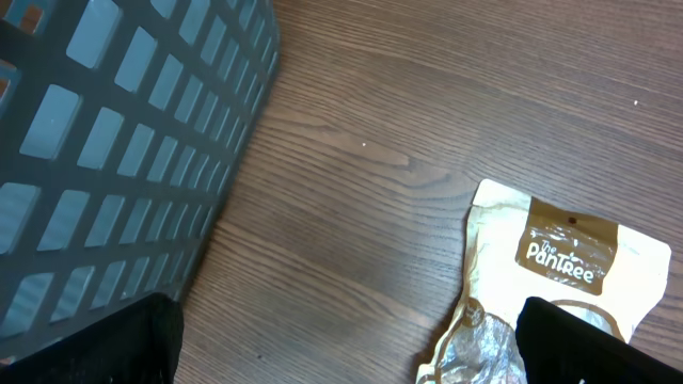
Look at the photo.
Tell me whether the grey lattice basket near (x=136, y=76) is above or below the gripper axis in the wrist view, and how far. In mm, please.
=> up: 52 mm
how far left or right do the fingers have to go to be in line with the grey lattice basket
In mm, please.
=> left: 89 mm
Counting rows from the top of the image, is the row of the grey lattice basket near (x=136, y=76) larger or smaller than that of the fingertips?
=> smaller
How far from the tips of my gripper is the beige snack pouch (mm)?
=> about 250 mm
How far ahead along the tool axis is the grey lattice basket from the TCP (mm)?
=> about 86 mm
